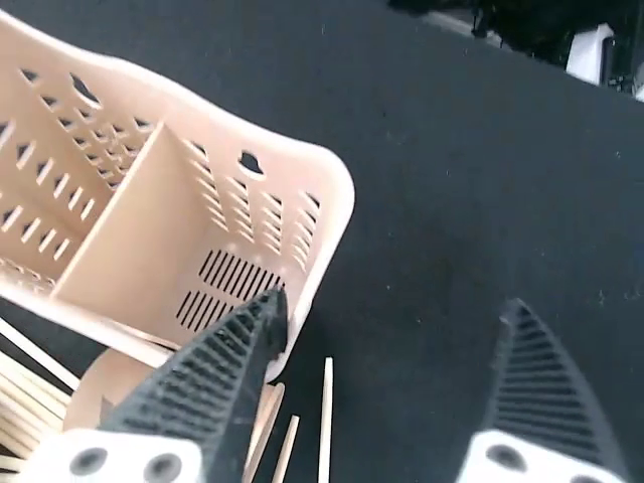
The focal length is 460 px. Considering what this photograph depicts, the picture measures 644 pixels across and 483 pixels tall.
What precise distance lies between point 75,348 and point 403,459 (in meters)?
0.196

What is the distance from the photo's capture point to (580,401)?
0.085 m

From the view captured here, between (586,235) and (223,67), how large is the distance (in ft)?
0.881

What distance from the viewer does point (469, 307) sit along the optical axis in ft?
0.930

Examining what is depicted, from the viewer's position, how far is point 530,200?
305 millimetres

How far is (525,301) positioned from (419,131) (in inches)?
5.14

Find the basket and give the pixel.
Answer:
(151, 202)

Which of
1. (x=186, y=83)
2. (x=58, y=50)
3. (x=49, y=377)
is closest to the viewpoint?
(x=58, y=50)

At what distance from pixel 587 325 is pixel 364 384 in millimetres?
144

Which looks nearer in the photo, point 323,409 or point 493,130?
point 323,409

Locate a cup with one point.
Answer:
[101,387]

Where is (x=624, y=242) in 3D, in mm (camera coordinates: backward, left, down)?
(-300, -202, 4)

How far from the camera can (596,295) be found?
29.0 cm

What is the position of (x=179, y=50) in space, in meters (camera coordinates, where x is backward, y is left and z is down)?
(-0.322, 0.096, -0.129)

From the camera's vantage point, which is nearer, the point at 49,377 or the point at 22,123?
the point at 22,123

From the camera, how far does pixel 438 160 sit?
309 millimetres

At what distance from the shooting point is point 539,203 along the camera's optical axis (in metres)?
0.304

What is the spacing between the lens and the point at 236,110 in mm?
311

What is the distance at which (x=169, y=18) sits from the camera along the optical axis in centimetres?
32.9
